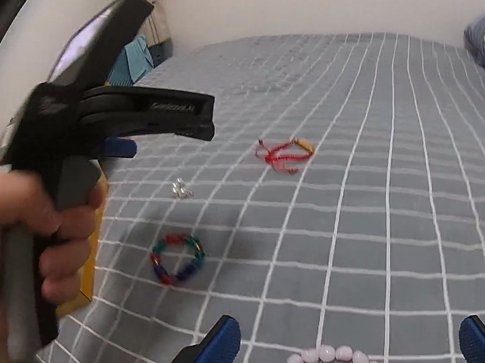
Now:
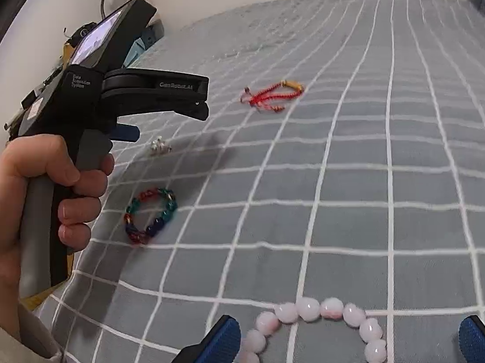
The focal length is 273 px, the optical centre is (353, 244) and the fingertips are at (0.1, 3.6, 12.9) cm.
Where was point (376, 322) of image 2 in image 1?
out of view
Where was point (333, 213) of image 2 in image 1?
[343, 278]
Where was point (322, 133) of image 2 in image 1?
[332, 201]
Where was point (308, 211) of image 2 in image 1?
[324, 275]
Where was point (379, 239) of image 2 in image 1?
[379, 301]
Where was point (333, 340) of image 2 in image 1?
out of view
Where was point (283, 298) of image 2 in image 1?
[307, 344]
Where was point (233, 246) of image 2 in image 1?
[262, 300]
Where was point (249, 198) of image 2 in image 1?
[273, 258]
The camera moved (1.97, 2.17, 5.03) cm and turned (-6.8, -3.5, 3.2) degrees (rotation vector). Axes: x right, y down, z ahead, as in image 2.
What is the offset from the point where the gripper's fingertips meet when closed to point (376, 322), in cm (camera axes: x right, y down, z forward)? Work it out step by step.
In image 1: out of view, so can't triangulate
Depth: about 13.0 cm
Right of the camera: about 1.2 cm
Down from the camera: about 3.9 cm
Offset = (right, down, depth) - fingertips = (1.2, 3.9, 13.0) - (0.1, 3.6, 12.9) = (1.1, 0.3, 0.1) cm
Between the fingers? yes
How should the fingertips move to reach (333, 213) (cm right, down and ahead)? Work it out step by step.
In image 1: (343, 278)
Lens distortion: small
With the camera's turn undone = (343, 278) rotated by (6.8, 3.5, -3.2) degrees = (361, 245)
Shift in y = 245 - 213 = 32 px
Pixels from centre = 245 - 244 = 1 px
Depth = (focal length * move down - pixels from centre * move ahead) / shift = (273 * 2.17 - 1 * 5.03) / 32 = (592.41 - 5.03) / 32 = 587.38 / 32 = 18.4 cm
Right of the camera = (x - centre x) * depth / focal length = (333 - 353) * 18.4 / 273 = -1.3 cm
Down from the camera = (y - centre y) * depth / focal length = (213 - 244) * 18.4 / 273 = -2.1 cm
Offset = (right, down, depth) - fingertips = (-1.3, -2.1, 18.4) - (0.1, 3.6, 12.9) = (-1.4, -5.7, 5.5) cm
Between the fingers? no
